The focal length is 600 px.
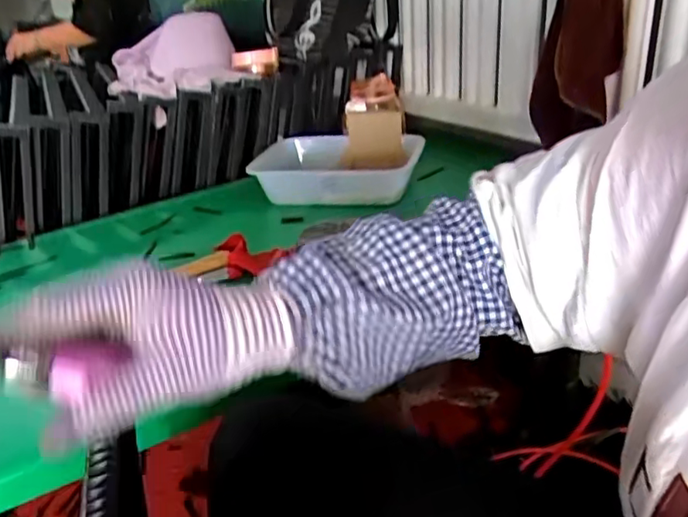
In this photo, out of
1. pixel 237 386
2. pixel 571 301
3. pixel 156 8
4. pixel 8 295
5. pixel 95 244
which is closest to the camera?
pixel 237 386

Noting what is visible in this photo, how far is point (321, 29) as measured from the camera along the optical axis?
1.12 metres

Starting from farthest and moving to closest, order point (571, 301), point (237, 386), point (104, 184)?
point (104, 184)
point (571, 301)
point (237, 386)

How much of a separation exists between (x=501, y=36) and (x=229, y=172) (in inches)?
26.69

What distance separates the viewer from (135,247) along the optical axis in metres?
0.90

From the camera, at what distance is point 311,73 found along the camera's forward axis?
3.961 feet

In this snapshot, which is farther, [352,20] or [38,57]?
[38,57]

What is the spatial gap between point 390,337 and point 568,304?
11.8cm

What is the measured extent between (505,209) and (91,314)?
27.0 centimetres

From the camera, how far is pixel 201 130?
1.16 m

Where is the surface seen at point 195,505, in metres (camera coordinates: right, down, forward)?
(-0.258, 0.429, 1.049)

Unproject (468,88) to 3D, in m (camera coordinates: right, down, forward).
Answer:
(0.243, -0.333, 1.180)

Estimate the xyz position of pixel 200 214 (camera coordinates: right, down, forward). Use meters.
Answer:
(-0.243, -0.074, 1.019)

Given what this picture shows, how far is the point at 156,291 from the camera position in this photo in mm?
306

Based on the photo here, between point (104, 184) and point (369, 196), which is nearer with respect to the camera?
point (369, 196)

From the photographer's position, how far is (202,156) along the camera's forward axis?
1259 mm

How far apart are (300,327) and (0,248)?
0.80 m

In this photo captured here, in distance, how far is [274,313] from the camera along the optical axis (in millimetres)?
344

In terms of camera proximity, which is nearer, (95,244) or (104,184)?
(95,244)

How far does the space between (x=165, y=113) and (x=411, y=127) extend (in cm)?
46.0

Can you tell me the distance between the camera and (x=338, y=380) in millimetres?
358

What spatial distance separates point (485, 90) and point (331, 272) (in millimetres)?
902

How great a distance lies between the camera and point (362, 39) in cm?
123.1
